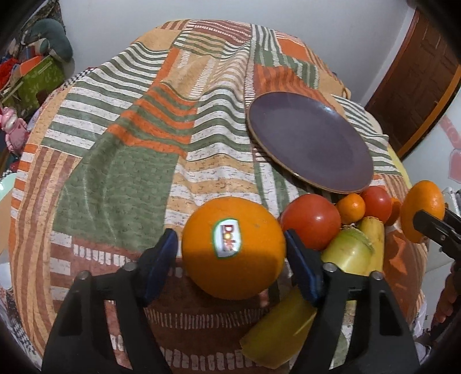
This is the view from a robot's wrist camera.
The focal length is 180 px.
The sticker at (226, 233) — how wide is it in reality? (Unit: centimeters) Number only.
1.4
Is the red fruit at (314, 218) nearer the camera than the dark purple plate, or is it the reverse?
red fruit
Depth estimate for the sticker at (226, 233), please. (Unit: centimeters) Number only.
8.4
